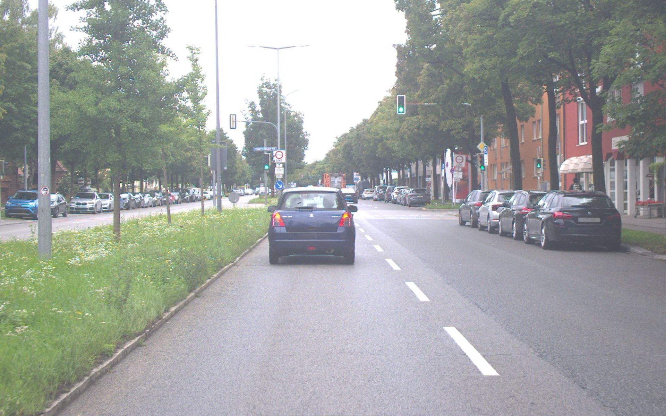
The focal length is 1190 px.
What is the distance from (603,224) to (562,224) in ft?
3.25

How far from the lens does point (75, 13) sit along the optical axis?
2422 cm

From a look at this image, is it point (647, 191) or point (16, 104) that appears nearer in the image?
point (647, 191)

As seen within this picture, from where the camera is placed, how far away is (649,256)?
27.4 m

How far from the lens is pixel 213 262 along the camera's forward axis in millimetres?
16079

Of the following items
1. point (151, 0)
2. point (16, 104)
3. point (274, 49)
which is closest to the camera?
point (151, 0)

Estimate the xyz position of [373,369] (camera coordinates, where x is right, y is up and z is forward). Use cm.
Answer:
(36, -139, 1005)

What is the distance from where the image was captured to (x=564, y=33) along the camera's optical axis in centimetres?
3301

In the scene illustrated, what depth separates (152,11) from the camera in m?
23.6

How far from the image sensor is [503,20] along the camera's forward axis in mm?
35927

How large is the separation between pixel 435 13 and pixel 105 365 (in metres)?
43.6

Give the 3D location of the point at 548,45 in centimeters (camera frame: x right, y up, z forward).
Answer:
(605, 438, 3308)

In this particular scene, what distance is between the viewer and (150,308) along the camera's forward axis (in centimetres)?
1214

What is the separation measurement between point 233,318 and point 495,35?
24652 mm

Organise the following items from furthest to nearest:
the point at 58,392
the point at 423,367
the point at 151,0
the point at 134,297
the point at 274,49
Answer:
the point at 274,49 → the point at 151,0 → the point at 134,297 → the point at 423,367 → the point at 58,392

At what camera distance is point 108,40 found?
23.6 m

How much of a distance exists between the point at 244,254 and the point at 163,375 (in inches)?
551

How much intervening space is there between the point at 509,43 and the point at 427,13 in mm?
14788

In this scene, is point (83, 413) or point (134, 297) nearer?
point (83, 413)

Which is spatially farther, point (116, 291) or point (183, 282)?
point (183, 282)

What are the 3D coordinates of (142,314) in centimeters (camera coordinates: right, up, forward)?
(-182, -106, 1144)

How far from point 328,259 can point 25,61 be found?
5152cm

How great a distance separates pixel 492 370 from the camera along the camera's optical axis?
397 inches
